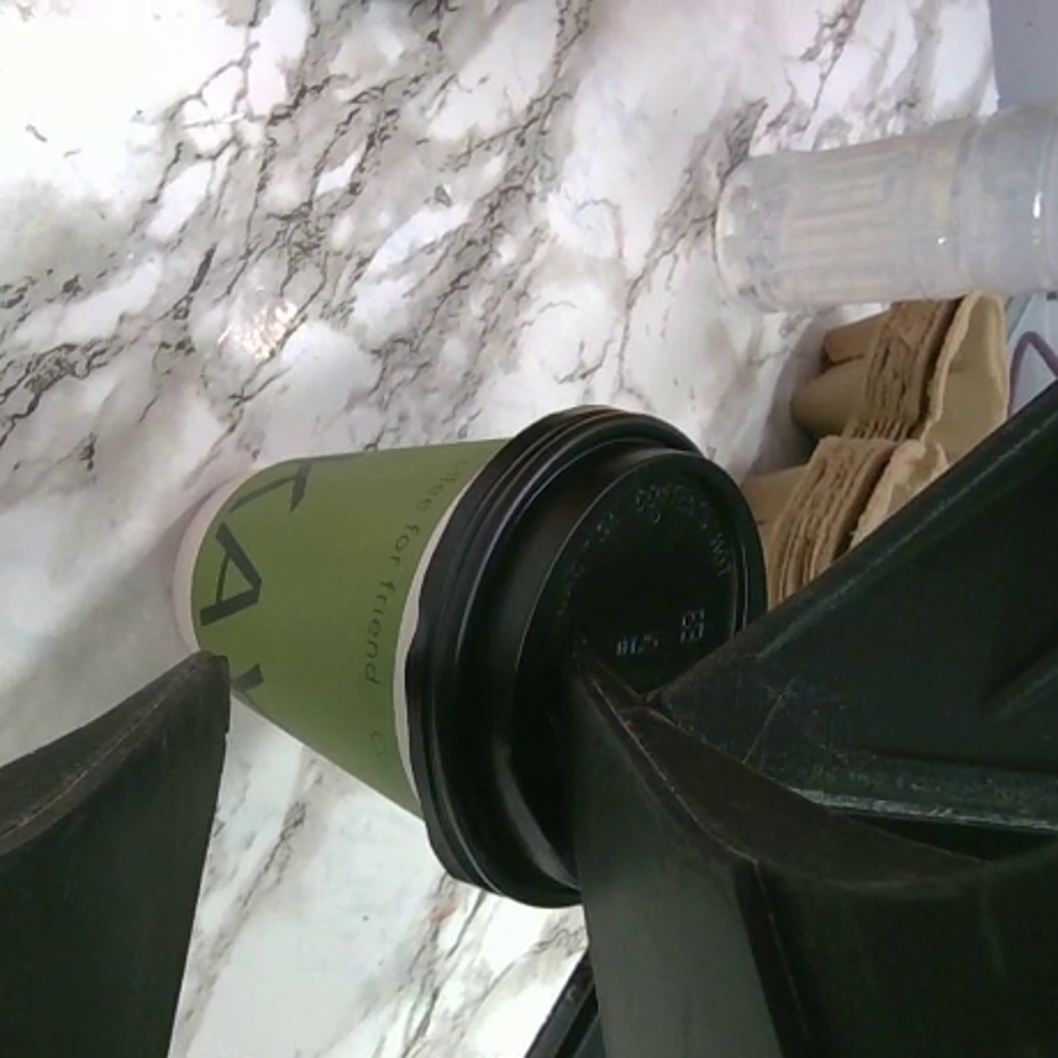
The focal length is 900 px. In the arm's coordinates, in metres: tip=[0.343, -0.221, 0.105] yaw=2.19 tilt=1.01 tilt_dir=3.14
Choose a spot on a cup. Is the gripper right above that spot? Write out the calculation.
Cup: pixel (399, 603)
Where the gripper would land: (388, 676)
Offset right in the image ≈ -0.001 m
Offset up in the image ≈ 0.013 m
Image right, in the arm's axes = (cos(yaw), sin(yaw)) = (cos(2.19), sin(2.19)) = (-0.580, 0.814)
Image up, in the arm's axes = (-sin(yaw), cos(yaw)) = (-0.814, -0.580)
Move = offset right × image right + offset up × image up = -0.001 × (-0.580, 0.814) + 0.013 × (-0.814, -0.580) = (-0.010, -0.008) m
Goal = tip + move = (0.343, -0.221) + (-0.010, -0.008) = (0.333, -0.229) m
Distance to move = √((-0.010)² + (-0.008)²) = 0.013 m
Lined up (within 0.02 m)? 0.013 < 0.02, so yes
